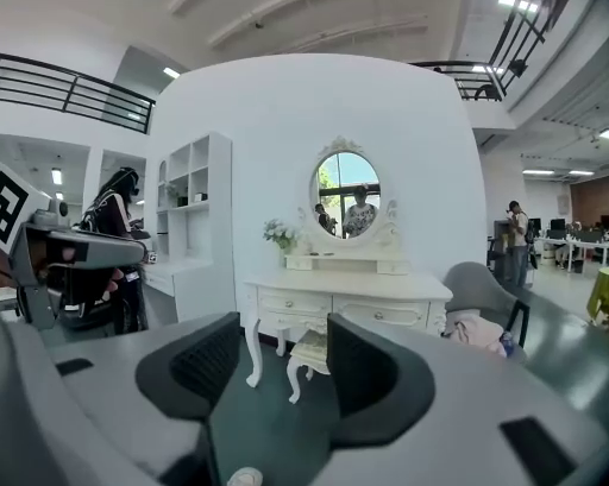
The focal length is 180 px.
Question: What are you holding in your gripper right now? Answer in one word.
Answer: Nothing

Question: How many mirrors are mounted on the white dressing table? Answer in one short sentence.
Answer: There is one mirror on the dressing table.

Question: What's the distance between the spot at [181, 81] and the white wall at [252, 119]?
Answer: 1.8 m.

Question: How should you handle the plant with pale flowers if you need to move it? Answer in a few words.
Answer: Grip its base gently, keep upright.

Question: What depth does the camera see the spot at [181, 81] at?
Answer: 1.6 m.

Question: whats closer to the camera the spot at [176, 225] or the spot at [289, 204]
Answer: The spot at [289, 204].

